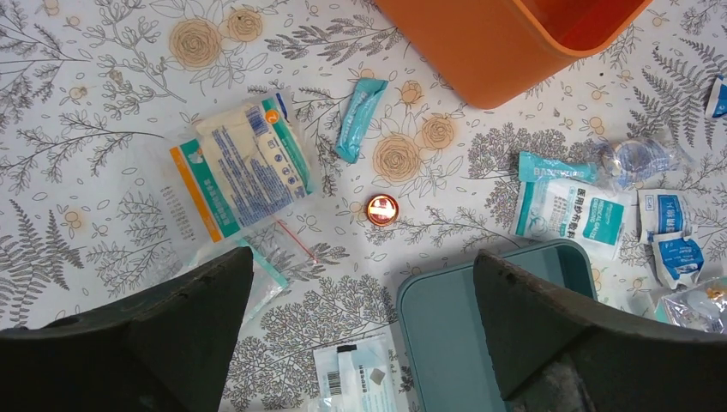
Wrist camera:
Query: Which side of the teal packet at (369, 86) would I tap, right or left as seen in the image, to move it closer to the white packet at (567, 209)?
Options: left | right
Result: left
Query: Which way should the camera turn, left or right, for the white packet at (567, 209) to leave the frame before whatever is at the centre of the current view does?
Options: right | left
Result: left
